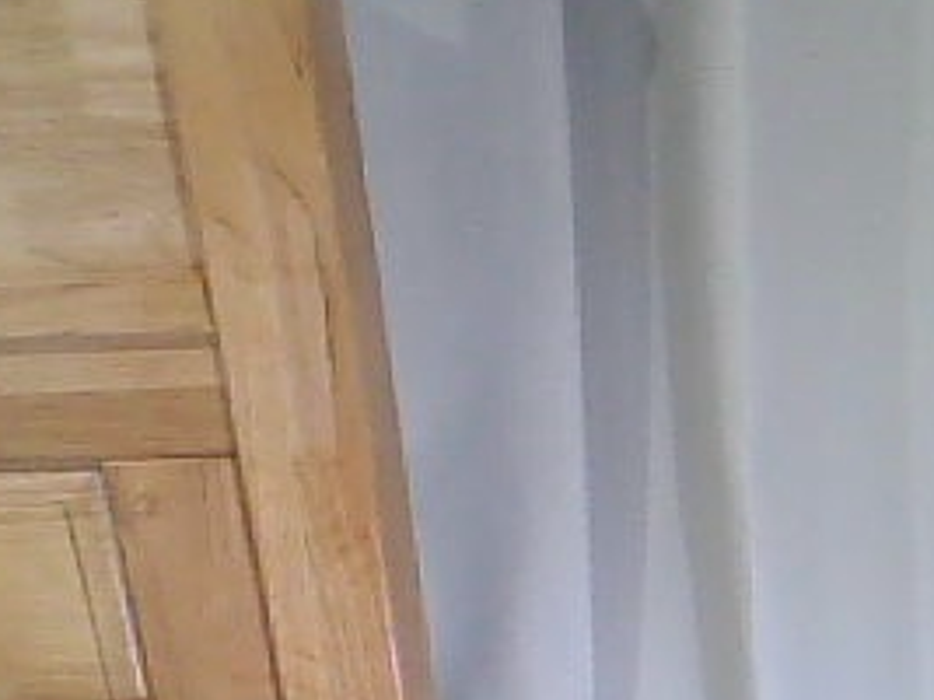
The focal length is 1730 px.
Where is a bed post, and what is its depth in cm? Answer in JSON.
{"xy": [250, 22], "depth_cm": 71.2}
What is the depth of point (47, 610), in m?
0.84
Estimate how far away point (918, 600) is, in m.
0.92
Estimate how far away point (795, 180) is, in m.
0.82
